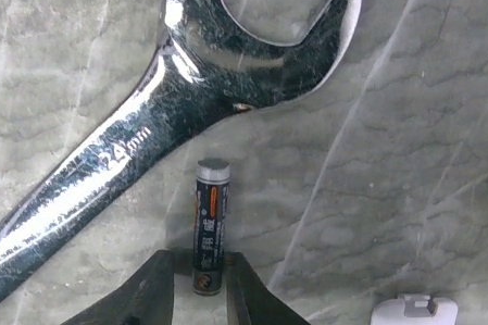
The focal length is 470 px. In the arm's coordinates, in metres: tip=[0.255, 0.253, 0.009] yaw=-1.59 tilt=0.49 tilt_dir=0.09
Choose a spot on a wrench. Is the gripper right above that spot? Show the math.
Wrench: at (221, 73)
Going straight down, the gripper lands at: (196, 260)
Offset right in the picture ≈ 0.008 m
Offset up in the picture ≈ 0.058 m
Picture right, in the arm's axes = (cos(yaw), sin(yaw)) = (cos(-1.59), sin(-1.59)) = (-0.019, -1.000)
Picture up, in the arm's axes = (-sin(yaw), cos(yaw)) = (1.000, -0.019)
Move = offset right × picture right + offset up × picture up = 0.008 × (-0.019, -1.000) + 0.058 × (1.000, -0.019) = (0.058, -0.009) m
Target = tip + move = (0.255, 0.253) + (0.058, -0.009) = (0.313, 0.244) m
Distance to move = √(0.058² + (-0.009)²) = 0.059 m
Lined up (within 0.02 m)? 0.059 ≥ 0.02, so no
